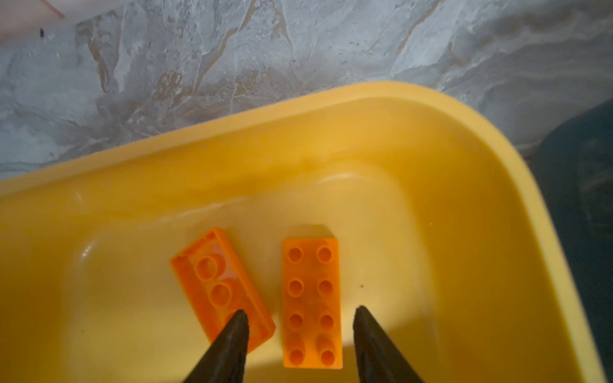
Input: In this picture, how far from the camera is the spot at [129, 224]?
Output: 5.3 in.
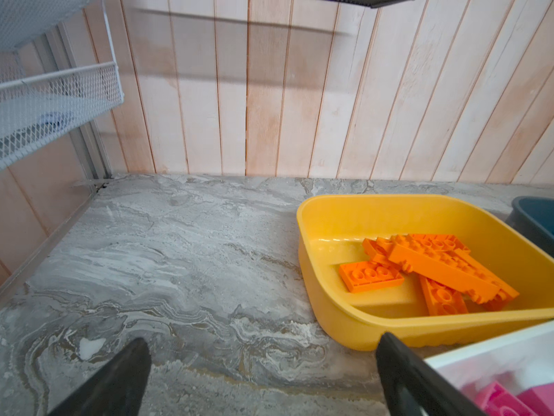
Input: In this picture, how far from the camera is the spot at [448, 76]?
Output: 17.9 in.
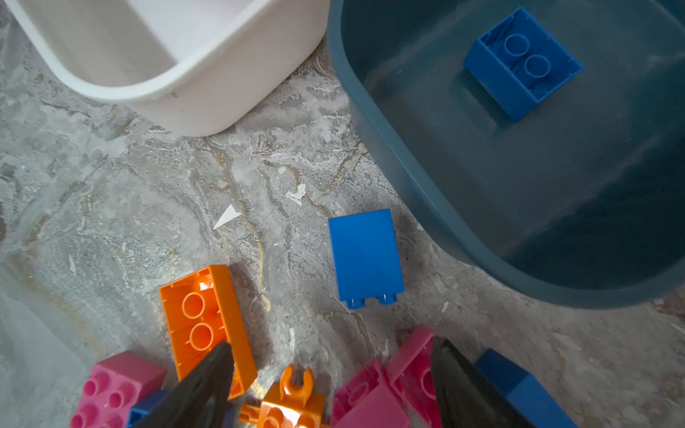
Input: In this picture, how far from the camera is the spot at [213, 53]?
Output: 4.1 in.
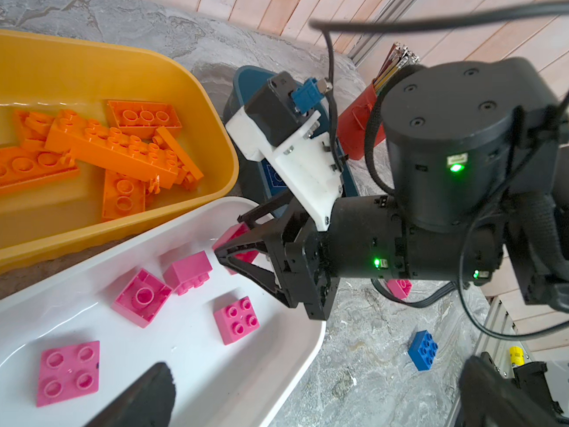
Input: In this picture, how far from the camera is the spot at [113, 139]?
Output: 10.5 in.
